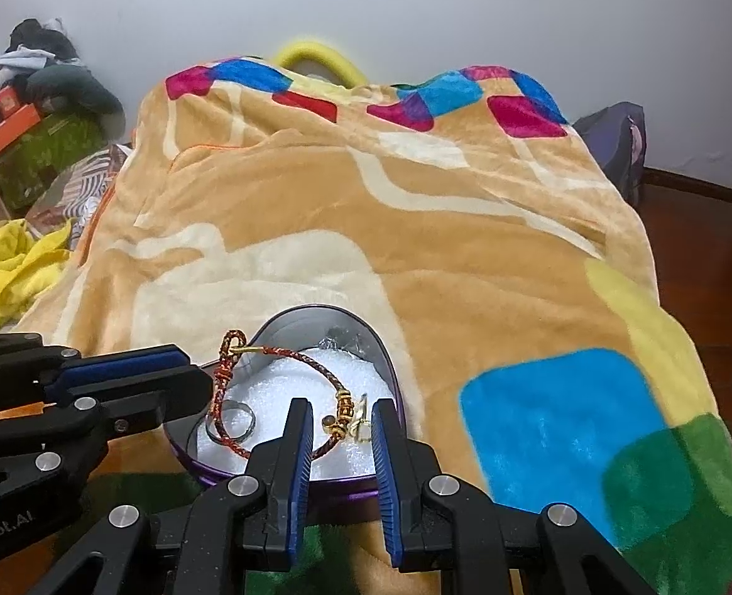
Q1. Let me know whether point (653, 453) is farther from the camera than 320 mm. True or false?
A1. False.

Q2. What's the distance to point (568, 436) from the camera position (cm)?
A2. 14.8 cm.

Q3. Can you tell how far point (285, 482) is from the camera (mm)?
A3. 77 mm.

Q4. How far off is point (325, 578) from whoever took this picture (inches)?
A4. 4.5 in.

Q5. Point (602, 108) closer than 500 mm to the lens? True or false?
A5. False.

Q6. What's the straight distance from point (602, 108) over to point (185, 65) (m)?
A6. 1.636 m.

